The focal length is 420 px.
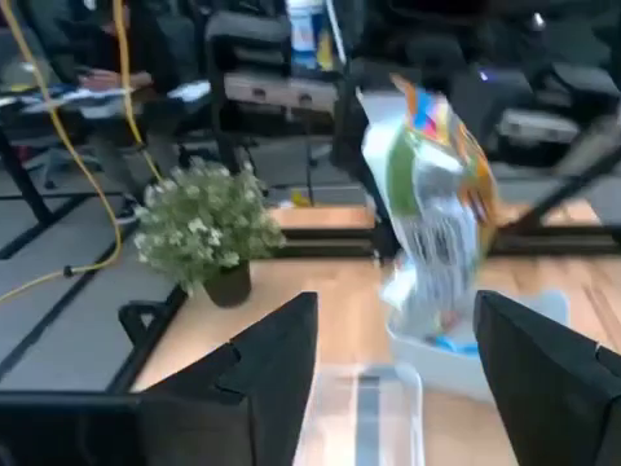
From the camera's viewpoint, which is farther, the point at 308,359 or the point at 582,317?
the point at 582,317

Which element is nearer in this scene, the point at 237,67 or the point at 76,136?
the point at 237,67

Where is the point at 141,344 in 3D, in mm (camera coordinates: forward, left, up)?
(617, 239, -160)

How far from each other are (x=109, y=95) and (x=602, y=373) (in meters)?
2.464

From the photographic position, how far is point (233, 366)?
0.066m

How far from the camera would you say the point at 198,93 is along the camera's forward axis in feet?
6.652

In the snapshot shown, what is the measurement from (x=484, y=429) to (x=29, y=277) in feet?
8.951

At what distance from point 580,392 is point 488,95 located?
14.6 cm

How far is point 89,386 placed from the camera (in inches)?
68.21

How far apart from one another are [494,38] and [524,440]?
17.7cm

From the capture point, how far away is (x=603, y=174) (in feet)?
1.874

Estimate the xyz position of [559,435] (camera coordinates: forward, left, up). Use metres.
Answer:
(0.066, -0.042, -0.034)

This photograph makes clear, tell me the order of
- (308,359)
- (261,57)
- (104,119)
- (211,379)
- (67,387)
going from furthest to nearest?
(104,119)
(67,387)
(261,57)
(308,359)
(211,379)

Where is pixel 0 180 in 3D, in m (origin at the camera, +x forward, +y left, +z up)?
(3.904, 2.711, 0.459)

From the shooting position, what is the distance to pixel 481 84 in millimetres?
176

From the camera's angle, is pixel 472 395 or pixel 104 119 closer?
pixel 472 395

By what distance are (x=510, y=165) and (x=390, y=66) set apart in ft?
0.284

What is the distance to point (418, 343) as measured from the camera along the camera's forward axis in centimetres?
45.8

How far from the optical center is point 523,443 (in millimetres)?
77

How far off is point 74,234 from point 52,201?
74.0cm

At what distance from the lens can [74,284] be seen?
7.798 feet

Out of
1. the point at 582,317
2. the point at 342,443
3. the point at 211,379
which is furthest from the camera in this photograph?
the point at 582,317

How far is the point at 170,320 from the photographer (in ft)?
2.186
